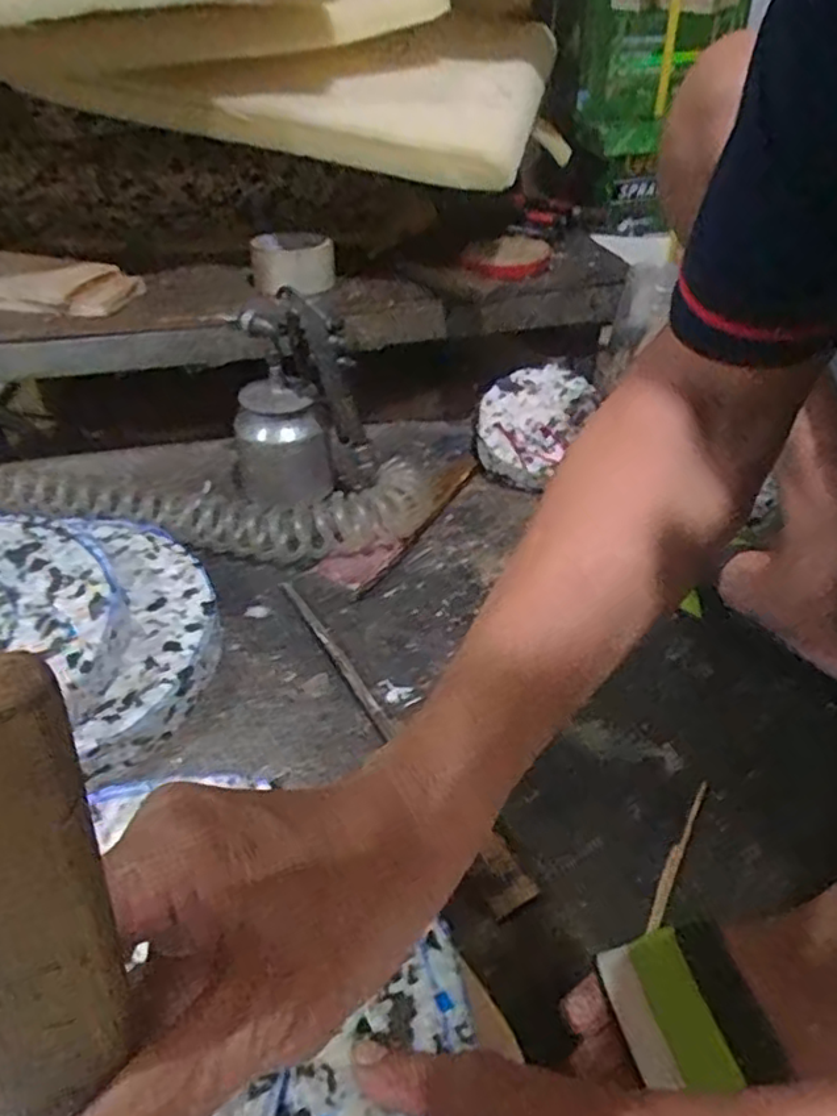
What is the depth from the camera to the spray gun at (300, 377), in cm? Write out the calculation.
Opposite edges: (283, 287), (327, 496)
Physical size across the view ~ 22.3 cm
Apparent size = sqrt((327 - 283)**2 + (496 - 287)**2) = 214 px
Focal length ~ 750 px
Depth = focal length * physical size / apparent size = 750 * 22.3 / 214 = 78.2 cm
